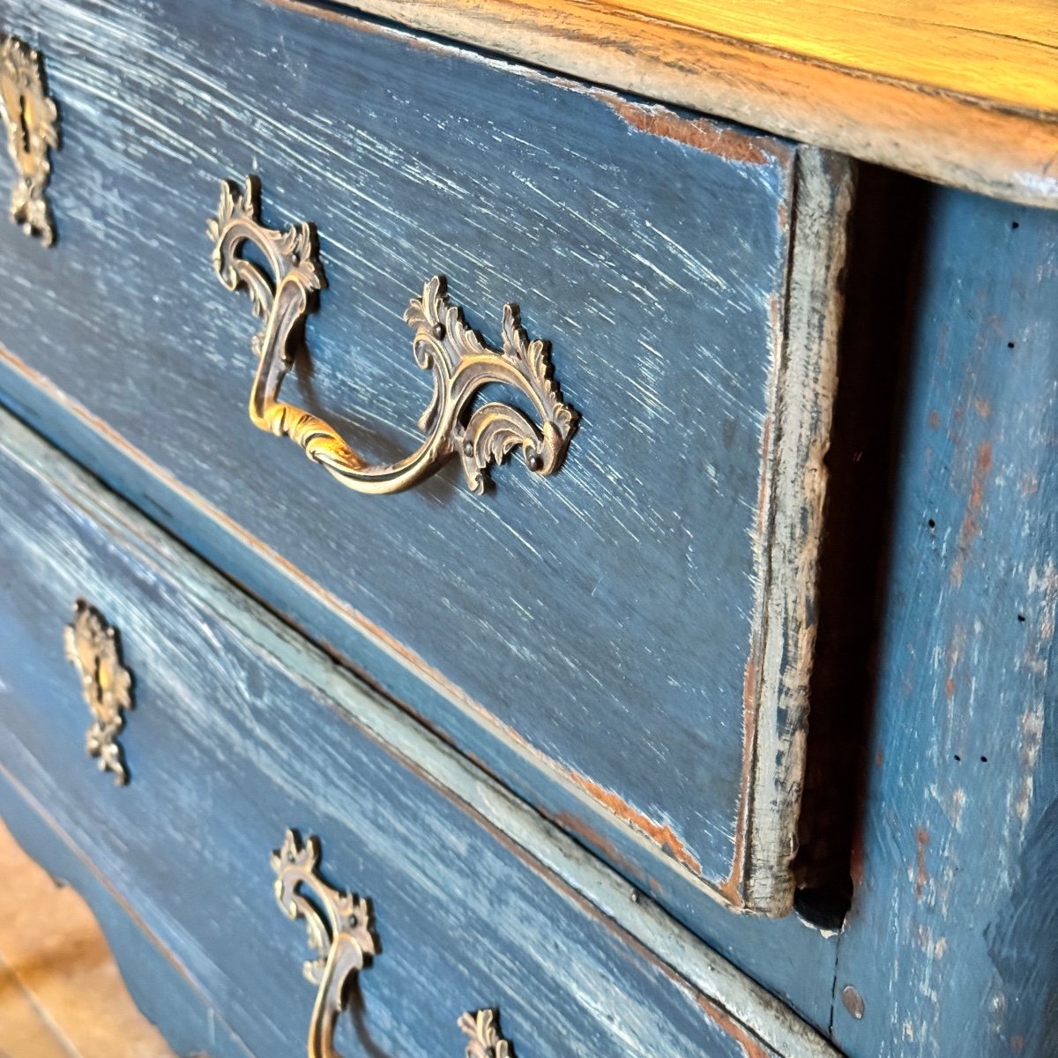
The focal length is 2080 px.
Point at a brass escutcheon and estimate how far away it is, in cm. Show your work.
Location: (100, 686)
Endpoints: (81, 599), (120, 785)
Apparent size = sqrt((120 - 81)^2 + (785 - 599)^2) = 190 px
True size: about 8.3 cm
Depth = focal length * true size / apparent size = 2080 * 8.3 / 190 = 90.9 cm
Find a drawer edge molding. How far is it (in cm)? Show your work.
Location: (792, 539)
Endpoints: (760, 909), (823, 152)
Apparent size = sqrt((823 - 760)^2 + (909 - 152)^2) = 760 px
True size: about 17.3 cm
Depth = focal length * true size / apparent size = 2080 * 17.3 / 760 = 47.3 cm
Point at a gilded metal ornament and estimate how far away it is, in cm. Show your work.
Location: (429, 351)
Endpoints: (213, 259), (560, 462)
Apparent size = sqrt((560 - 213)^2 + (462 - 259)^2) = 402 px
True size: about 10.8 cm
Depth = focal length * true size / apparent size = 2080 * 10.8 / 402 = 55.9 cm
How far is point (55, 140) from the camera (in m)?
0.73
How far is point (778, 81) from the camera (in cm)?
42.8
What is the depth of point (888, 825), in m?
0.52
